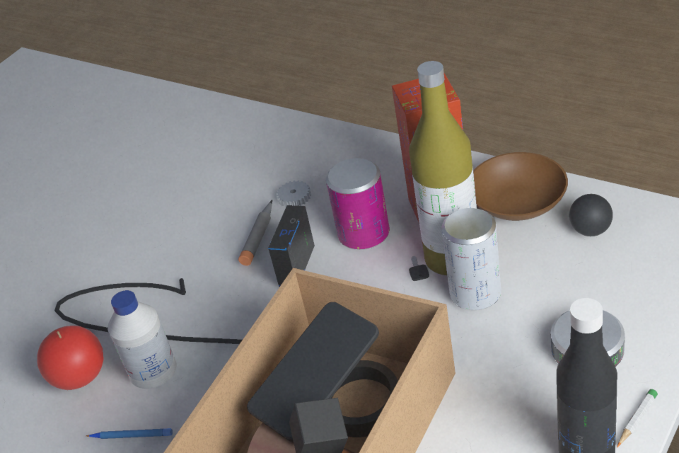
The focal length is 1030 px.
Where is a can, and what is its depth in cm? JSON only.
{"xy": [472, 258], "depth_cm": 125.0}
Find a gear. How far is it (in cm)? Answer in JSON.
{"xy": [293, 194], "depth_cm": 153.2}
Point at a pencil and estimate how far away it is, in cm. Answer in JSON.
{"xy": [638, 415], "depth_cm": 114.5}
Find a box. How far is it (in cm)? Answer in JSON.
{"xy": [291, 242], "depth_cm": 136.2}
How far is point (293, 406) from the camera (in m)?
1.123
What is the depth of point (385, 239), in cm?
143.6
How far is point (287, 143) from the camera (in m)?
1.650
